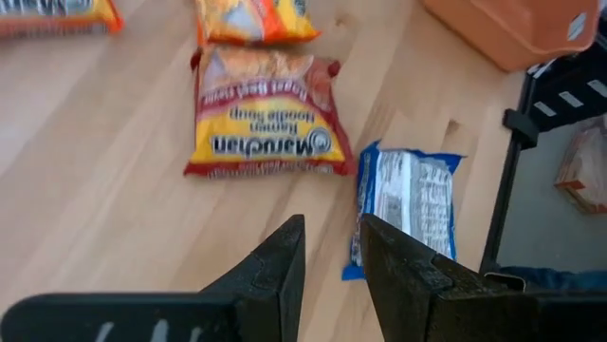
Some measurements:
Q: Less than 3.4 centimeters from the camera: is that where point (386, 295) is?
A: No.
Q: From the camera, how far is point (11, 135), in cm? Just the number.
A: 21.9
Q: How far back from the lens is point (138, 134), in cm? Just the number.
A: 24.6
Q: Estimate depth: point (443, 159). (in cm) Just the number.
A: 30.6
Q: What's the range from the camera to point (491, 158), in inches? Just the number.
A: 14.3
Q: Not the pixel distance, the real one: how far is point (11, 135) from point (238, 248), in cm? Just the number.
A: 18.3
